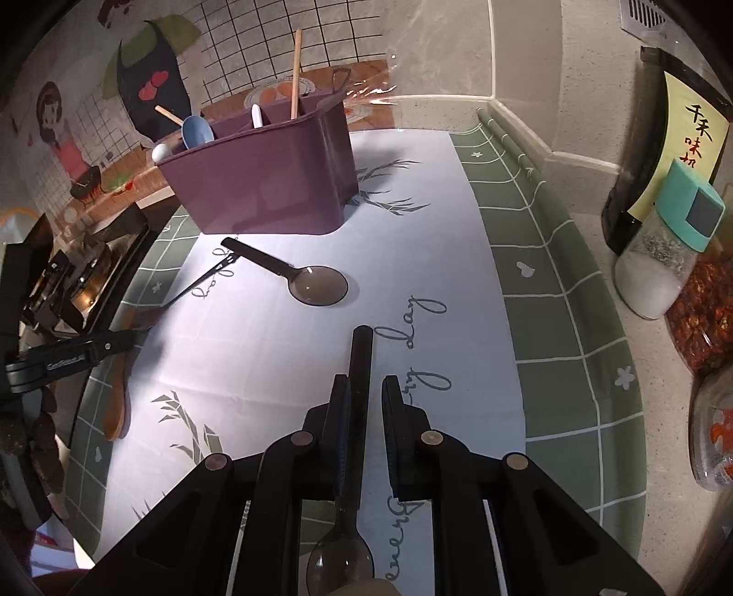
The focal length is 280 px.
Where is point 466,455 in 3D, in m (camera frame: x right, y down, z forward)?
(0.028, 0.040, 0.067)

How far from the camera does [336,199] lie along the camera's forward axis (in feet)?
0.705

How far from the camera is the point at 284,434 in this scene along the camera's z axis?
144 millimetres

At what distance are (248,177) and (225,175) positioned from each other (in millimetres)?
24

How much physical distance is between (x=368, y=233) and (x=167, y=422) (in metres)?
0.216

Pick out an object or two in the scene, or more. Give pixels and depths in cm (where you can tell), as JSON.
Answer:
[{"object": "dark packet", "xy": [659, 136]}, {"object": "dark plastic spoon", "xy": [298, 275], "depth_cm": 20.3}, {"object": "salt shaker", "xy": [663, 252]}, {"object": "purple utensil holder", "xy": [270, 179], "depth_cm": 19.3}]

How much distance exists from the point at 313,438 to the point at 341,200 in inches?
8.21

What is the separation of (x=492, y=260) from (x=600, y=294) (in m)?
0.085

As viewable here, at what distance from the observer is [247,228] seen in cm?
24.9

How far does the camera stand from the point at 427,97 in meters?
0.304

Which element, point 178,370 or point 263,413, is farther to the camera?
point 178,370

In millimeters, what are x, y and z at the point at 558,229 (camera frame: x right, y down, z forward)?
(146, -63, 171)

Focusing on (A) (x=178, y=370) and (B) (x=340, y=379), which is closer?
(B) (x=340, y=379)

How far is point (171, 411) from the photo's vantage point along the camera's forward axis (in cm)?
15.9

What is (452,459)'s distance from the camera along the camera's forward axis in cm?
6.6

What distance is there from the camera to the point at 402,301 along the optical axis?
18.3cm

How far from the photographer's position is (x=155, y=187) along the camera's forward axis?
1.408ft

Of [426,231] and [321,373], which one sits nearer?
[321,373]
